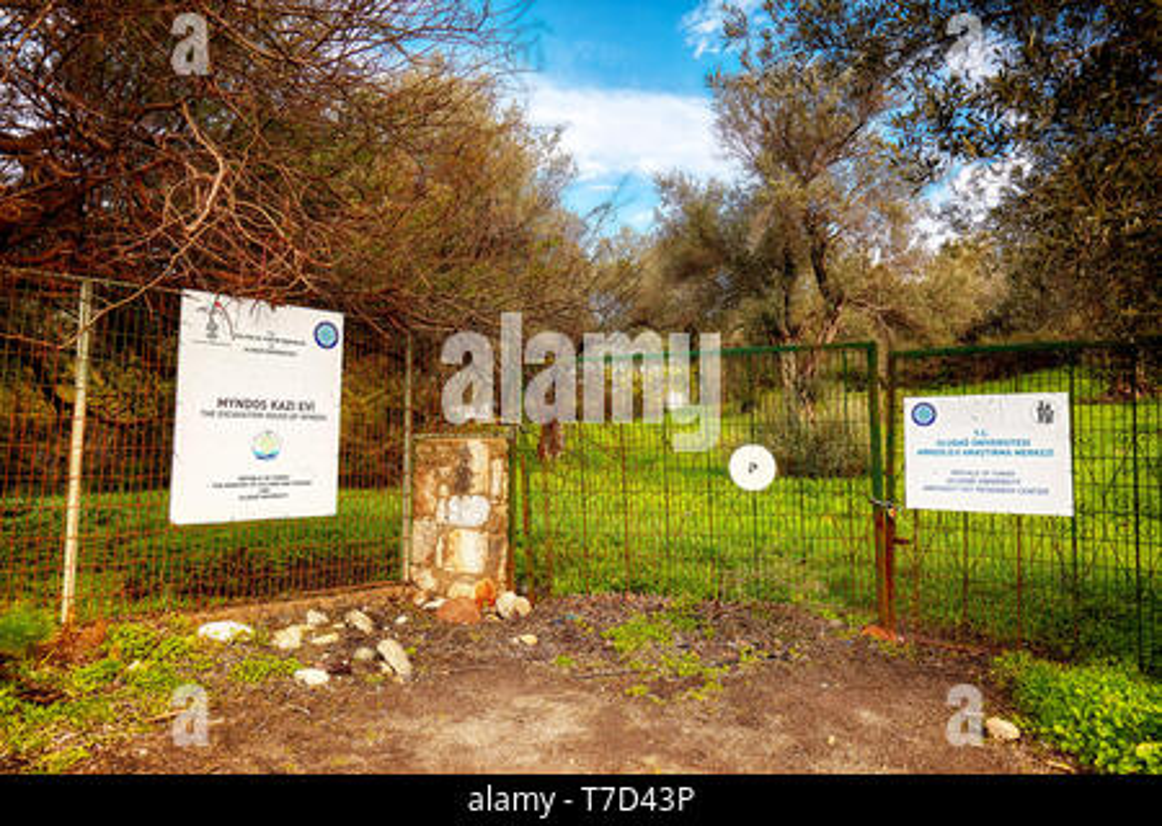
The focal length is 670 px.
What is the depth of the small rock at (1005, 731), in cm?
376.2
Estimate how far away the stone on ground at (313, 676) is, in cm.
459.8
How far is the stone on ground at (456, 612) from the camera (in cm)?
606.4
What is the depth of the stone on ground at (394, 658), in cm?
490.0
